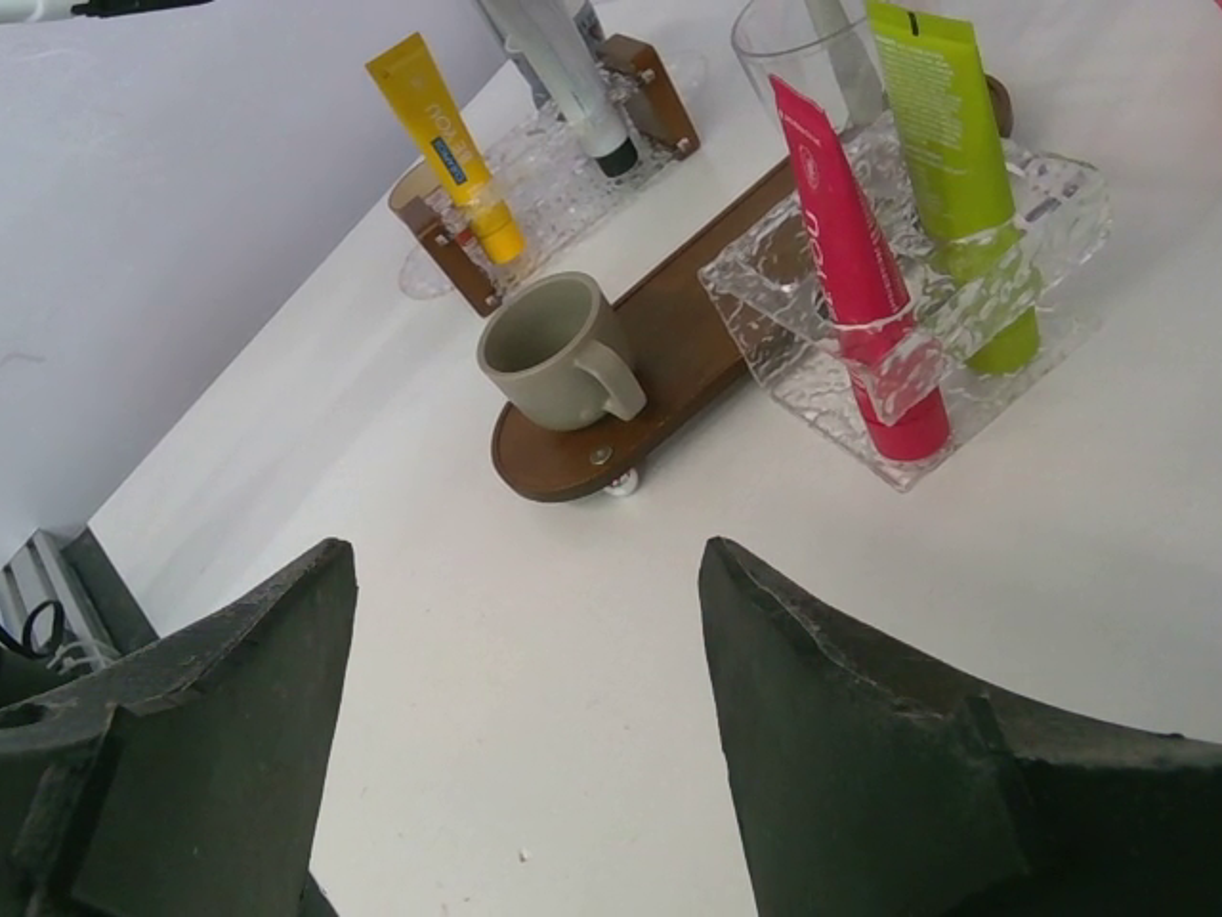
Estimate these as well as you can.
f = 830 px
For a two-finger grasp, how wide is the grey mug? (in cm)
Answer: 6.0cm
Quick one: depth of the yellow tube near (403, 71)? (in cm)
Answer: 50.7cm
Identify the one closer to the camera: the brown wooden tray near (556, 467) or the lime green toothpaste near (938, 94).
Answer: the lime green toothpaste
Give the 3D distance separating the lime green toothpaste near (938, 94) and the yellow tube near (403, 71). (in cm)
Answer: 35.8cm
